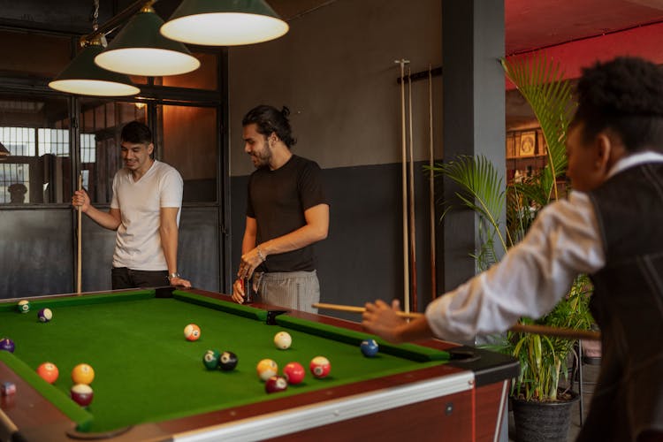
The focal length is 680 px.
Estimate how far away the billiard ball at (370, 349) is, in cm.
189.8
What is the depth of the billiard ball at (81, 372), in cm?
167.8
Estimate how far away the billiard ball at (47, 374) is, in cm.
173.3
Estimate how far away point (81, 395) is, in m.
1.483
